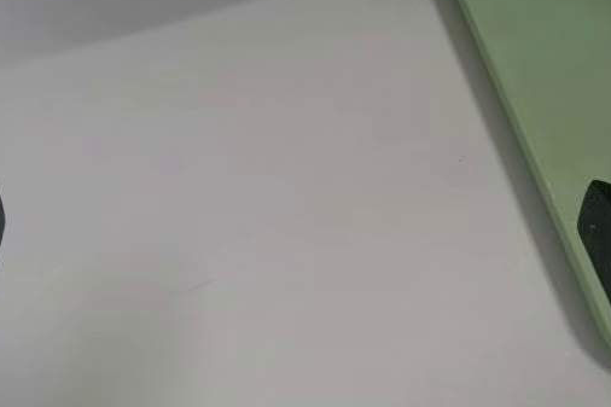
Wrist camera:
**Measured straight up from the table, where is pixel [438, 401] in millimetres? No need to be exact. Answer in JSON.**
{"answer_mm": 0}

